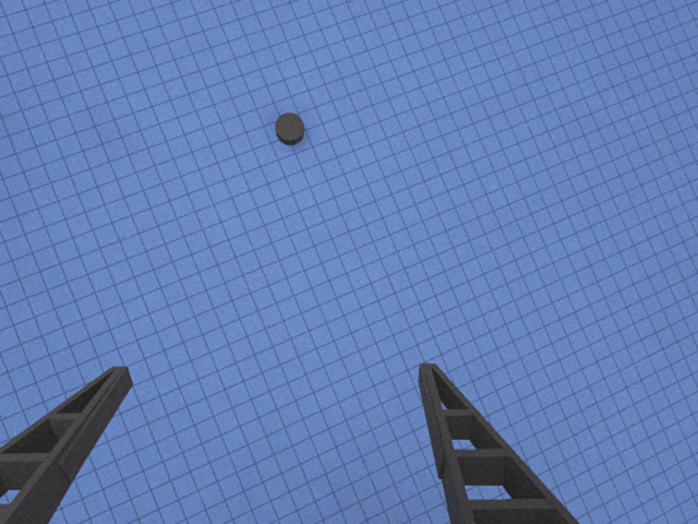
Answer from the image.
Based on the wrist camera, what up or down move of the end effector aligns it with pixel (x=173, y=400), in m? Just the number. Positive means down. 0.143
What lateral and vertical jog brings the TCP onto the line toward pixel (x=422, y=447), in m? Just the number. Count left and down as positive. [-0.080, 0.188]
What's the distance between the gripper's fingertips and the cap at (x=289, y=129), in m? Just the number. 0.240
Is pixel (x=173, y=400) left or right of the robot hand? left
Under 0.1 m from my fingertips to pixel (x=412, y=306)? No.
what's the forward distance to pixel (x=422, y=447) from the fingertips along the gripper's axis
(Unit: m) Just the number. 0.125
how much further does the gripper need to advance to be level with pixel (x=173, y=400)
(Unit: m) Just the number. 0.131
